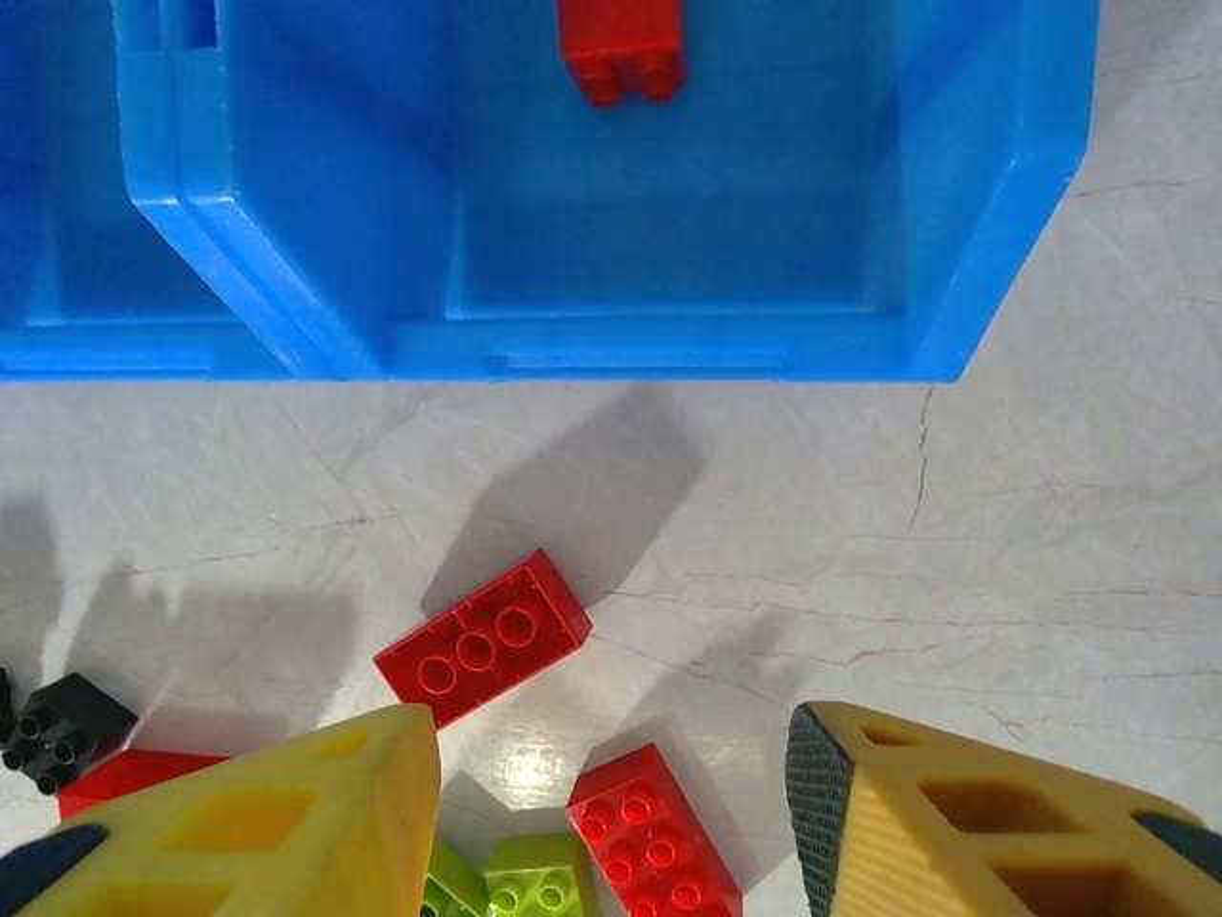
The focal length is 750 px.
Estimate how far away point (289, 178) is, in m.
0.15
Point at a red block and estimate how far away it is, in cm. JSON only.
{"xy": [524, 621], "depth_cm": 23.8}
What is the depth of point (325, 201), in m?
0.16
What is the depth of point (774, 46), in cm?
21.7
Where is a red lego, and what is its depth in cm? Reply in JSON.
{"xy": [621, 46], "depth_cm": 19.3}
